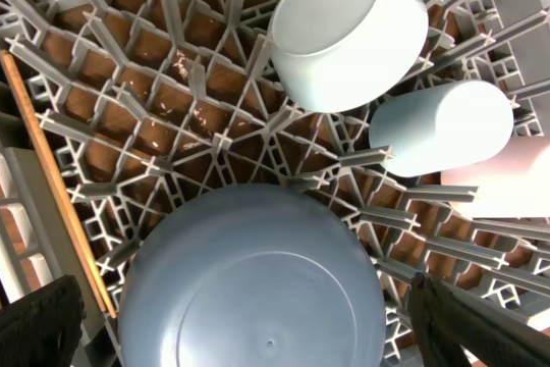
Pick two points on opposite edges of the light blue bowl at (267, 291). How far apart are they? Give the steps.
Actual span ~ 17.1 cm
Edges: (126, 275), (375, 275)
Apparent span = 375 - 126 = 249 px
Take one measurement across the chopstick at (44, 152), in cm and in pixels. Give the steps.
Actual span ~ 24.4 cm
Edges: (4, 50), (108, 313)
Apparent span = sqrt((108 - 4)**2 + (313 - 50)**2) = 283 px
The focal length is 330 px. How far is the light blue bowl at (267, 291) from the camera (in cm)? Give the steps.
Distance from the camera = focal length * actual span / apparent span = 330 * 17.1 / 249 = 22.7 cm
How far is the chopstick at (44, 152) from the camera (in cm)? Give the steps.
Distance from the camera = focal length * actual span / apparent span = 330 * 24.4 / 283 = 28.5 cm
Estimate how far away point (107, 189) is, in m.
0.28
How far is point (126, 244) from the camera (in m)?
0.29
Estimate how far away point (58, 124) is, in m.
0.24
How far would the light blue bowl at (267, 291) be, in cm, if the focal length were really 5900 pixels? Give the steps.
Distance from the camera = focal length * actual span / apparent span = 5900 * 17.1 / 249 = 405.2 cm
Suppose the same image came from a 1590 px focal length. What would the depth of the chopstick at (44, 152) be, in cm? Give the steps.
Distance from the camera = focal length * actual span / apparent span = 1590 * 24.4 / 283 = 137.1 cm
